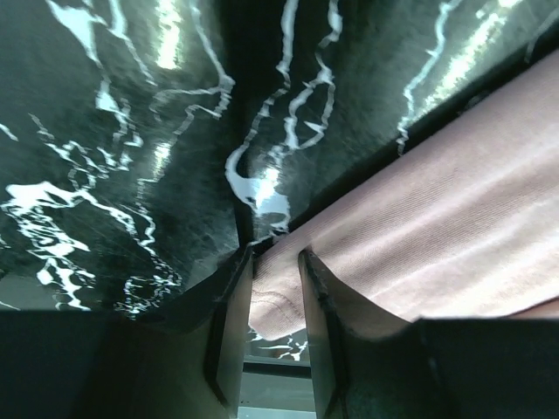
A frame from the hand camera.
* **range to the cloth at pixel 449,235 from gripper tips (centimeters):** 6.9
